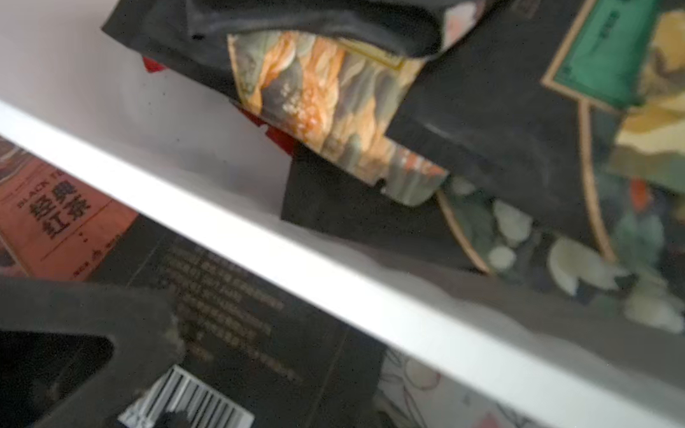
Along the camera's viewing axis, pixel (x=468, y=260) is 9.3 cm out.
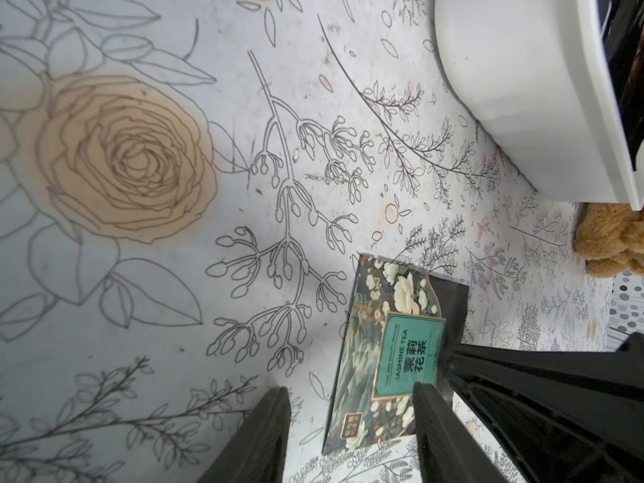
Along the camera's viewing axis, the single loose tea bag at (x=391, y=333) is 13.1 cm out.
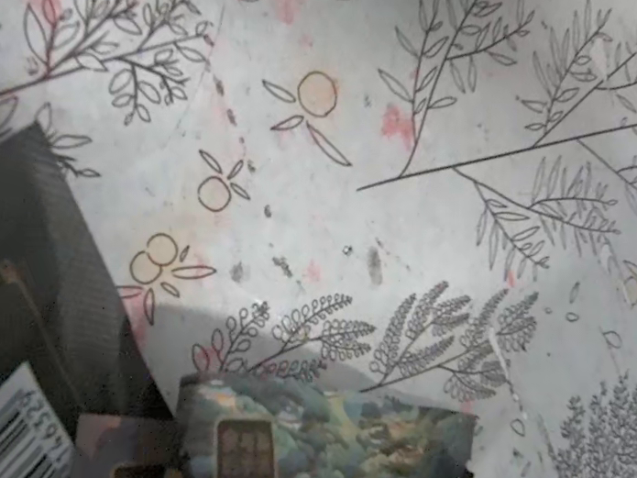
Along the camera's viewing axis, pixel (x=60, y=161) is 8.8 cm out.
